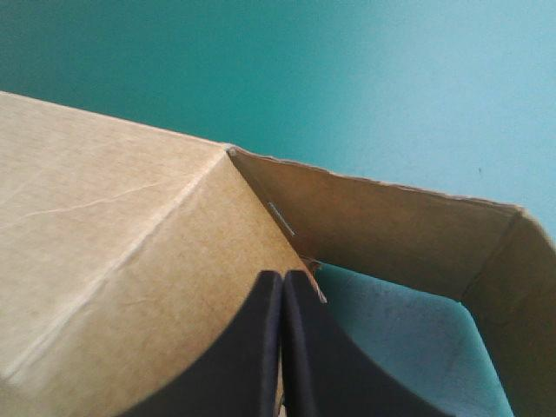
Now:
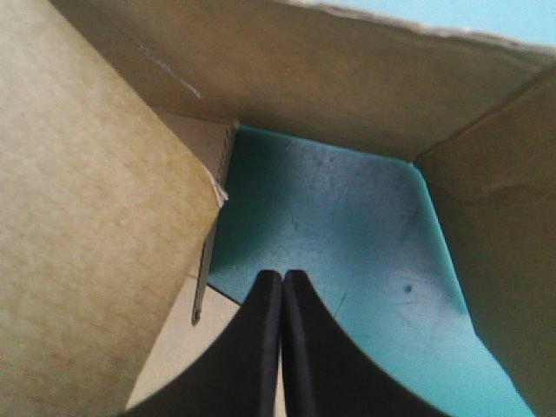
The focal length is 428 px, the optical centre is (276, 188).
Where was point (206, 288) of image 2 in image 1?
hidden
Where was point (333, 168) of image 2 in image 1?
[387, 300]
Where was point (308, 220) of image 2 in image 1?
[366, 343]
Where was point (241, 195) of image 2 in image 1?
hidden
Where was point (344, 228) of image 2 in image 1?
[396, 354]
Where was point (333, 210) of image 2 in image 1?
[387, 336]
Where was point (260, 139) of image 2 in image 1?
[329, 270]
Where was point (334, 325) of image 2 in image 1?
on the gripper
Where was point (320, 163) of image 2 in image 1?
[376, 295]
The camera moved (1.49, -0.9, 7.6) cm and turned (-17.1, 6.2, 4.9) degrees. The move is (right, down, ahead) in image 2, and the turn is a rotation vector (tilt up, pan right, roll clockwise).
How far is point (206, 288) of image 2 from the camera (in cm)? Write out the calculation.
Same point in image 1: hidden, so can't triangulate
Depth ≈ 26.7 cm
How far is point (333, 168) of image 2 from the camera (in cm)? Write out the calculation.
Same point in image 1: (387, 300)
Lens distortion: small
With the camera's turn undone = (387, 300) rotated by (17.1, -6.2, -4.9) degrees = (339, 161)
Disparity in y = 161 - 168 = -7 px, too small to triangulate
Depth ≈ 25.1 cm
